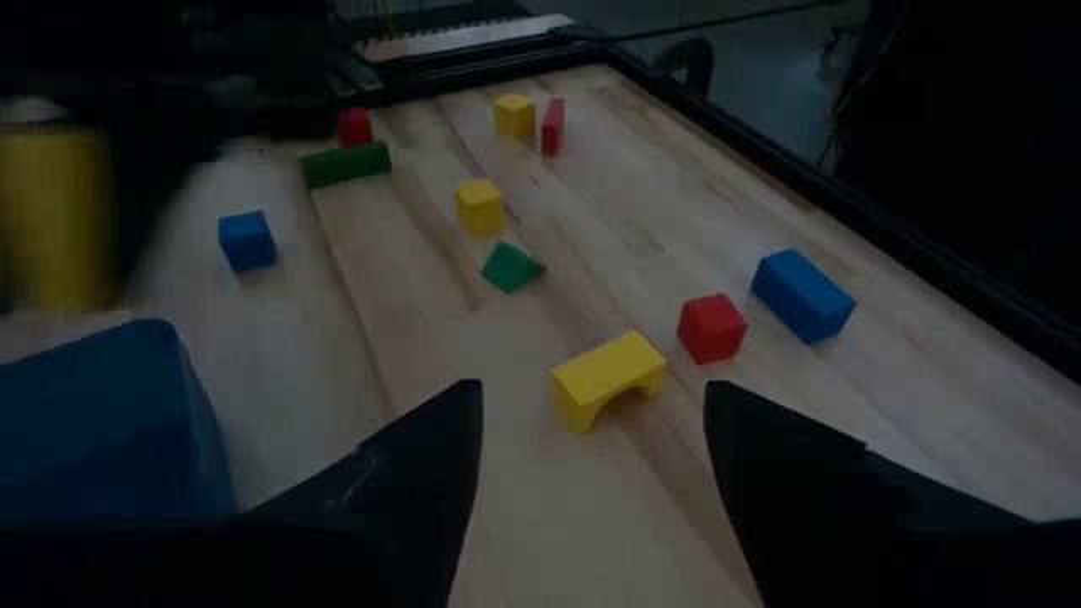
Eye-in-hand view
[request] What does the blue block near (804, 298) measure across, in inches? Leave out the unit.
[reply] 1.6
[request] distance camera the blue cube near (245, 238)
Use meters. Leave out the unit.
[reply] 0.390
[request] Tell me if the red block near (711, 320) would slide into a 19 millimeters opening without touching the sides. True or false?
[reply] False.
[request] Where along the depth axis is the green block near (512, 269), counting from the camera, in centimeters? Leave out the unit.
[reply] 39.7
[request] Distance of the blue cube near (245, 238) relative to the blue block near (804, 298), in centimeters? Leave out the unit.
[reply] 38.9
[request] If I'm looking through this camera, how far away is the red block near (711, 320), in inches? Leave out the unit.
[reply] 13.4
